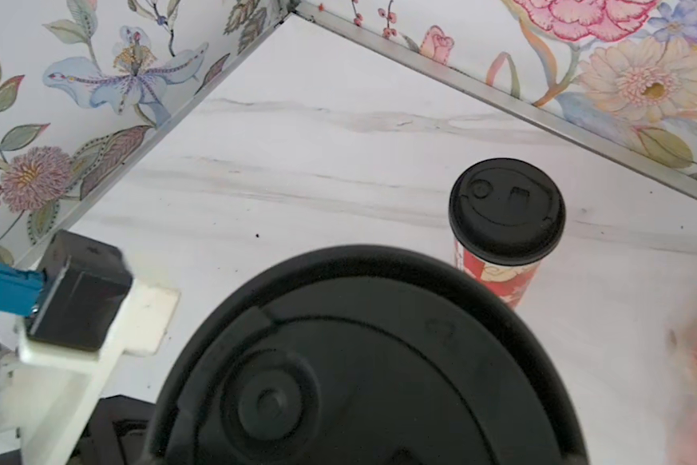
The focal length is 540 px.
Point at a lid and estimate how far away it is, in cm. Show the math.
Pixel: (508, 200)
Opposite edges: (449, 212), (564, 212)
Size in the image = 564 - 449 = 115 px
Physical size ~ 8.5 cm
Depth = focal length * physical size / size in the image = 540 * 8.5 / 115 = 39.9 cm
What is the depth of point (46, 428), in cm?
20.5
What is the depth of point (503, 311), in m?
0.09
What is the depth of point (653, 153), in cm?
64.6
